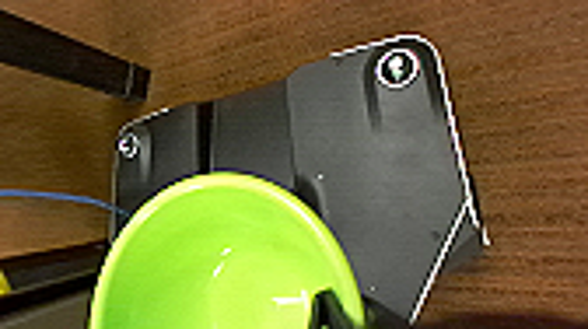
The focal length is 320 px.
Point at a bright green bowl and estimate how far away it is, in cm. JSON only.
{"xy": [225, 257], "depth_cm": 16.7}
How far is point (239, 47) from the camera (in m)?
0.84
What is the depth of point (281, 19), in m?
0.81
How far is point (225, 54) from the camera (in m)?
0.85
